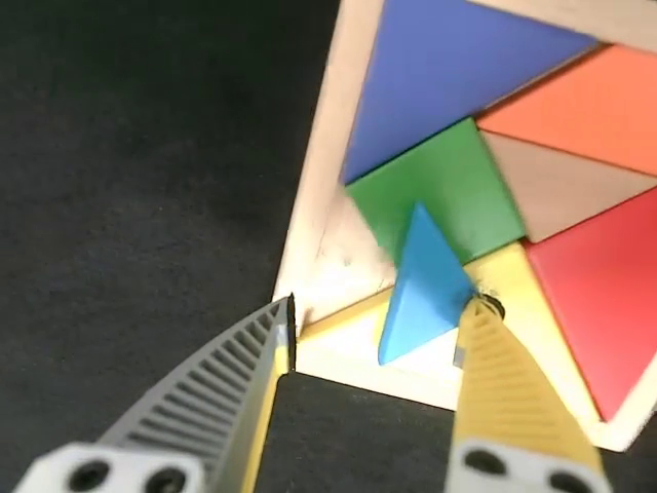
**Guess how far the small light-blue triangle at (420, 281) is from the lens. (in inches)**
about 4.7 in

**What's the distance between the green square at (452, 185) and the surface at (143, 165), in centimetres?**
about 8.0 cm

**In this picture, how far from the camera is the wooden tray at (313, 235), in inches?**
about 4.9 in

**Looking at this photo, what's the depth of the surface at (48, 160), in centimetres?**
about 12.4 cm

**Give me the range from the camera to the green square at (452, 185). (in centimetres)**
about 11.7 cm

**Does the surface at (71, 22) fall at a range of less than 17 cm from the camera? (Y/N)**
Y

